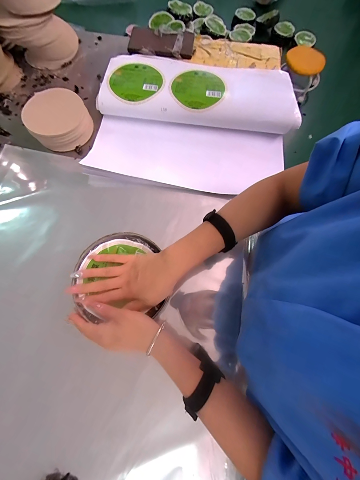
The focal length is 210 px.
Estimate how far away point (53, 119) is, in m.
0.473
